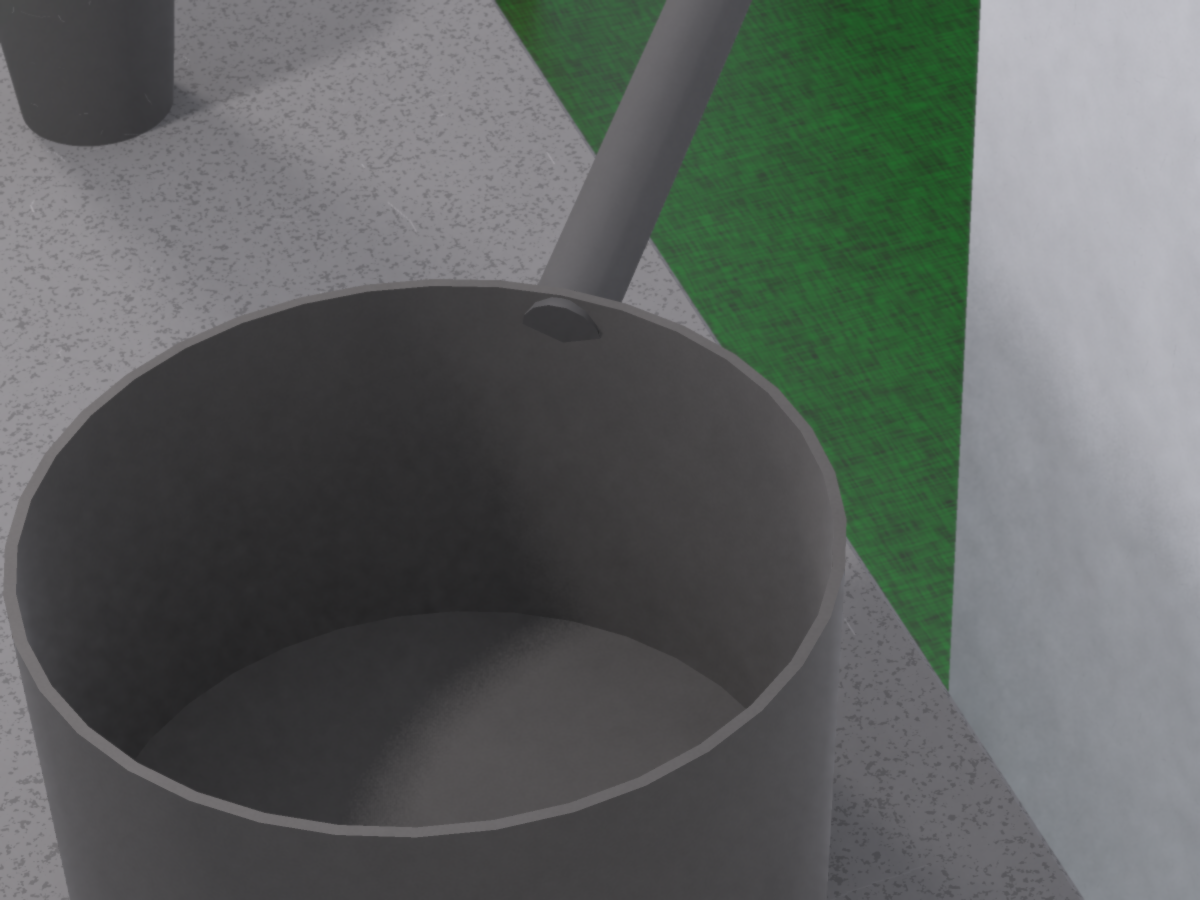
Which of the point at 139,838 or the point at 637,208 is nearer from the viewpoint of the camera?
the point at 139,838

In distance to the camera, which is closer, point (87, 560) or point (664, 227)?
point (87, 560)

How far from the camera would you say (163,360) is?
900mm

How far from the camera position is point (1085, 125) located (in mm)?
1482

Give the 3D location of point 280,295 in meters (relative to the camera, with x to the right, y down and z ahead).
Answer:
(-0.099, -0.048, 1.110)

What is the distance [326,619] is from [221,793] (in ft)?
0.218

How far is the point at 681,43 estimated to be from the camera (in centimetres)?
97.4

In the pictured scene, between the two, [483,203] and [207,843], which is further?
[483,203]

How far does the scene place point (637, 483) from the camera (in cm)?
94.3

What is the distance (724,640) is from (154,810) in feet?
0.688

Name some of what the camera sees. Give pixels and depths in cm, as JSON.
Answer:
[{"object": "pot", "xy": [446, 586], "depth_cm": 98.4}]

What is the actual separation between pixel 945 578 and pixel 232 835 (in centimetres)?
146.6

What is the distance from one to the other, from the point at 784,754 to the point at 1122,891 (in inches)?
34.46

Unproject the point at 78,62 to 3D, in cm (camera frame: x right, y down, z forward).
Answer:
(-16.8, -12.5, 115.0)

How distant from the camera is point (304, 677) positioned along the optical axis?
971 millimetres

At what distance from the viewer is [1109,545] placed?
1.570 metres

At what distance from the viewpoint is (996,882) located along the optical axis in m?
0.911

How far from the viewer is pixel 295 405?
93.4cm
